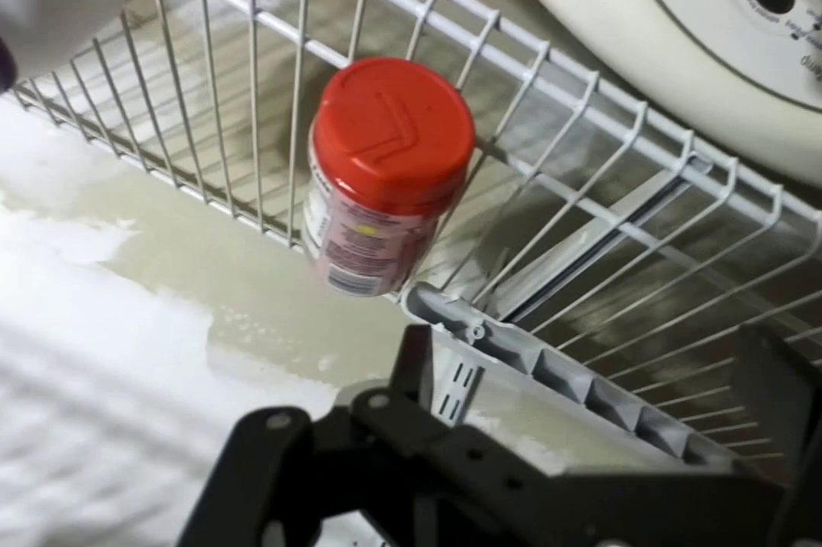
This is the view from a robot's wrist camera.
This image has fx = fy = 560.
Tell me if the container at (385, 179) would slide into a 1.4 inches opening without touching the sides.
Nope
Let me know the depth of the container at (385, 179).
The container at (385, 179) appears at a camera distance of 21.9 centimeters.
